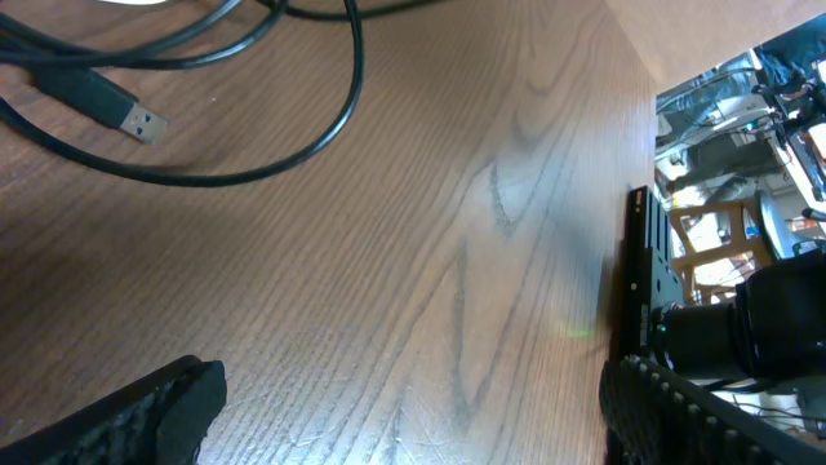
> Find the true width of the black USB plug at 79,88. Tell me briefly.
That'd be about 15 mm.
> Work out how far the black USB plug at 79,88 is from the camera's viewpoint. Tell me briefly.
156 mm.
